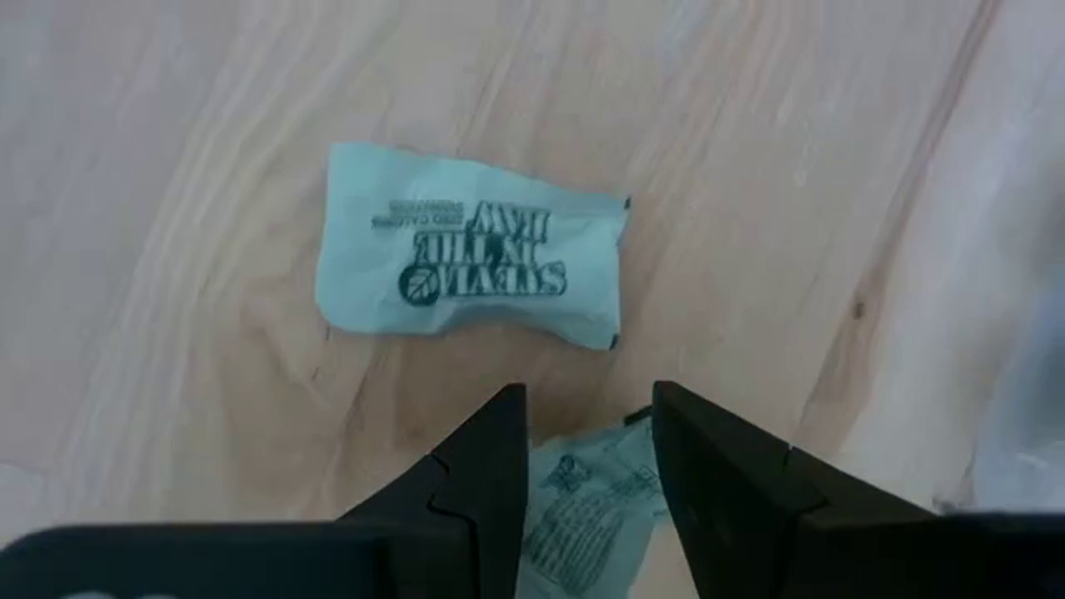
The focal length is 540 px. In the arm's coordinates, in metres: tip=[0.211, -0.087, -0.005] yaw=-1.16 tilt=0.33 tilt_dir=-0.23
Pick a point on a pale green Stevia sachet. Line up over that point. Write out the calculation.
Pale green Stevia sachet: at (573, 509)
Where the gripper would land: (576, 390)
Offset right in the picture ≈ -0.003 m
Offset up in the picture ≈ -0.023 m
Picture right, in the arm's axes = (cos(yaw), sin(yaw)) = (cos(-1.16), sin(-1.16)) = (0.399, -0.917)
Picture up, in the arm's axes = (-sin(yaw), cos(yaw)) = (0.917, 0.399)
Move = offset right × picture right + offset up × picture up = -0.003 × (0.399, -0.917) + (-0.023) × (0.917, 0.399) = (-0.022, -0.006) m
Target = tip + move = (0.211, -0.087) + (-0.022, -0.006) = (0.189, -0.093) m
Length of the move = √((-0.022)² + (-0.006)²) = 0.023 m
Lined up to begin with (within 0.02 m)? 0.023 ≥ 0.02, so no
